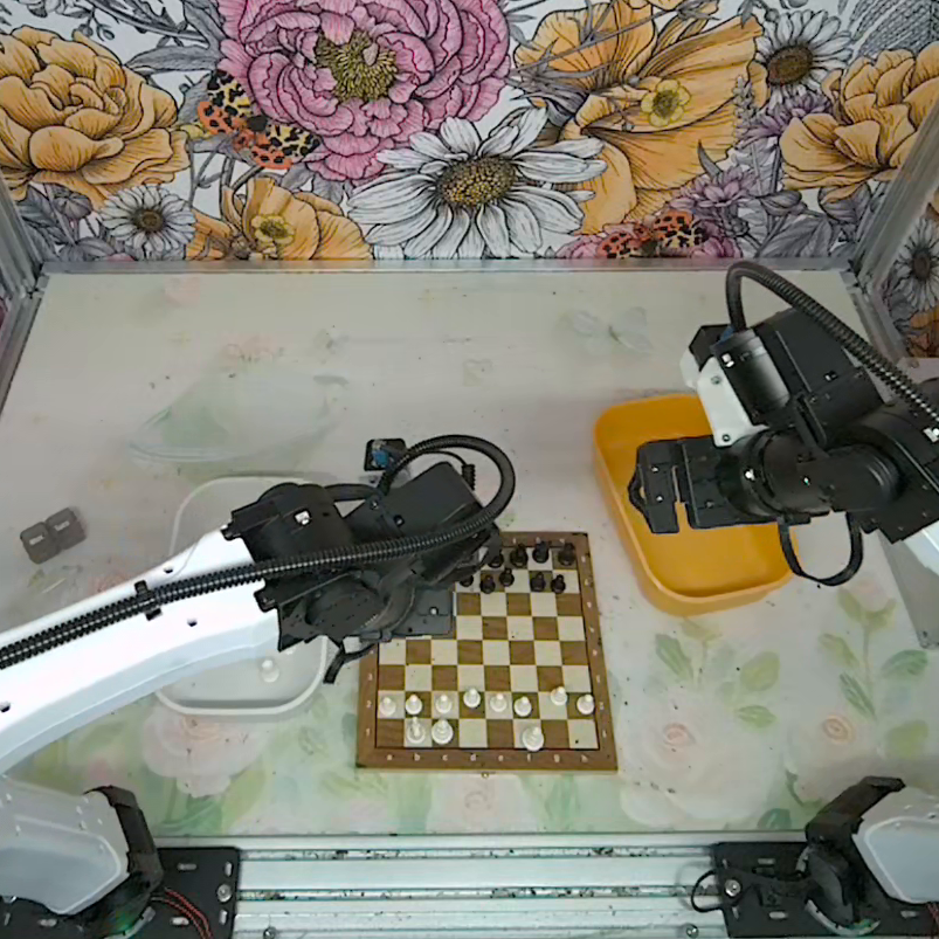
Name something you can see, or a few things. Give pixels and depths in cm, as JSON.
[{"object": "aluminium base rail", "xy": [303, 897], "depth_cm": 76.6}, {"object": "small grey bracket", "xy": [63, 529], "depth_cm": 96.2}]
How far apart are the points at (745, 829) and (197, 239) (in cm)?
96.6
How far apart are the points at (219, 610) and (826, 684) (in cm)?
68.3
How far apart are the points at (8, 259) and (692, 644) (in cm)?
100.7
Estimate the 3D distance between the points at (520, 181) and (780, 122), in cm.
33.3
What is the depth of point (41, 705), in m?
0.428
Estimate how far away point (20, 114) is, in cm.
110.0
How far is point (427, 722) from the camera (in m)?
0.823
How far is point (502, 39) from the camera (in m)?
1.031
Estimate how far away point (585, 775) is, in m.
0.810
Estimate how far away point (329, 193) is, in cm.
119.5
